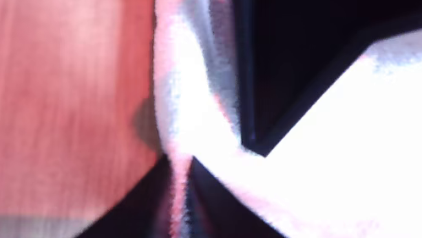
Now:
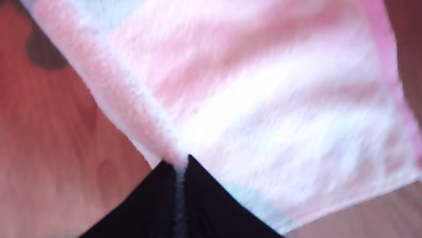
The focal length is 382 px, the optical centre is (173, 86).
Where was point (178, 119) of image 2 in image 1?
[314, 122]
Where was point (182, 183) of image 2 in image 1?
on the gripper
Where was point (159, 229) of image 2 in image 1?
on the gripper
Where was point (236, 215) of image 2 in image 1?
on the gripper
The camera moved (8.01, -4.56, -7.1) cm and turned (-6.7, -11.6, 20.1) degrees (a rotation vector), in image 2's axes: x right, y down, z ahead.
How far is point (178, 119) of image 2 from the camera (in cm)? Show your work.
Same point in image 1: (314, 122)
Lens distortion: small
Without the rotation = (314, 122) rotated by (6.7, 11.6, -20.1) degrees = (406, 9)
Parallax in x = 406 - 178 = 228 px
Pixels from centre = 406 - 173 = 233 px
Depth = (focal length * move right - pixels from centre * move ahead) / parallax = (382 * 8.01 - 233 * (-7.1)) / 228 = (3059.82 - (-1654.3)) / 228 = 4714.12 / 228 = 20.7 cm
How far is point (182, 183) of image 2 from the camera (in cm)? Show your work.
Same point in image 1: it moves with the camera, so can't triangulate
Depth by eye ≈ 11.7 cm
